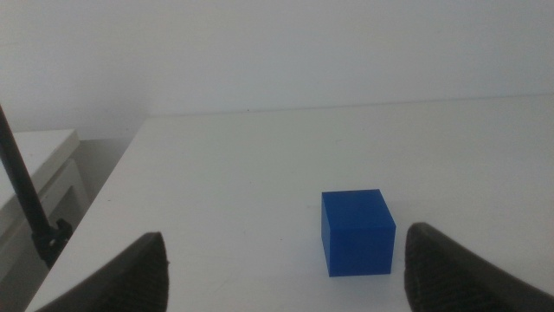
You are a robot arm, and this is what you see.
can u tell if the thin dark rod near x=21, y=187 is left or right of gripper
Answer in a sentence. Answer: To line up with the thin dark rod near x=21, y=187, the gripper must shift left.
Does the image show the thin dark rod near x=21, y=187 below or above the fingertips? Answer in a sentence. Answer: In the image, the thin dark rod near x=21, y=187 is above the fingertips.
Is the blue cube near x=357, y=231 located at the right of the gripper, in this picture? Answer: Yes
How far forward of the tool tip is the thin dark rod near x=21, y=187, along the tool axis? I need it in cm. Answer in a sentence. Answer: Counting only the direction the gripper points, the thin dark rod near x=21, y=187 is ahead of the jaw tips by 26.3 centimeters.
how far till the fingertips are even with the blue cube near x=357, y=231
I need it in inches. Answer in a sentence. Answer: Along where the gripper points, the separation between its tips and the blue cube near x=357, y=231 is 6.1 inches.
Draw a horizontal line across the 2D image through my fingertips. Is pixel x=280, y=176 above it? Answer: Yes.
